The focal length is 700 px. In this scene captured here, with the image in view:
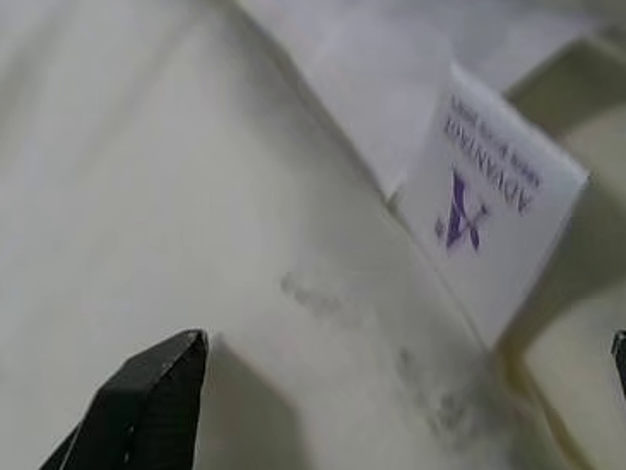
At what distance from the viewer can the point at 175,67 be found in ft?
0.558

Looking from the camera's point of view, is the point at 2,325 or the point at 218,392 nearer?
the point at 218,392

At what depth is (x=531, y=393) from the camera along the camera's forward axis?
11.1cm

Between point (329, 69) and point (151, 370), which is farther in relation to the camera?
point (329, 69)

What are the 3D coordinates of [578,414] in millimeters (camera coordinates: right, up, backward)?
(42, -28, -106)

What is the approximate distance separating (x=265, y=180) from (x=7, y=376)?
0.218 feet

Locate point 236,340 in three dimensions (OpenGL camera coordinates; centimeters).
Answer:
(-1.3, -1.9, -12.3)

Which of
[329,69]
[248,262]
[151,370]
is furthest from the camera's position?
[329,69]

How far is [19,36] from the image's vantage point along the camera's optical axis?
8.77 inches

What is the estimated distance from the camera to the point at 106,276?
149mm

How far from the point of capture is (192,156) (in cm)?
15.3

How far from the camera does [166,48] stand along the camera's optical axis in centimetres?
17.7

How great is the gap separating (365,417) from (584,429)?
0.035m

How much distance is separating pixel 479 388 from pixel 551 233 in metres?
0.027

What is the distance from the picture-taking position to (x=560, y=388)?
109 millimetres

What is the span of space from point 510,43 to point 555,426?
0.268 ft

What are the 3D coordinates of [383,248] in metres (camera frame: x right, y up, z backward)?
(0.013, -0.002, -0.125)

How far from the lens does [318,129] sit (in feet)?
0.498

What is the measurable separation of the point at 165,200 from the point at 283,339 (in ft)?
0.165

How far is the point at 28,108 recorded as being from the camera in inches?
7.91

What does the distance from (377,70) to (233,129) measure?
0.036 meters

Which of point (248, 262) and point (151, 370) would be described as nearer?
point (151, 370)

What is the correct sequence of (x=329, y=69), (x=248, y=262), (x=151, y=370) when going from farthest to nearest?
(x=329, y=69), (x=248, y=262), (x=151, y=370)
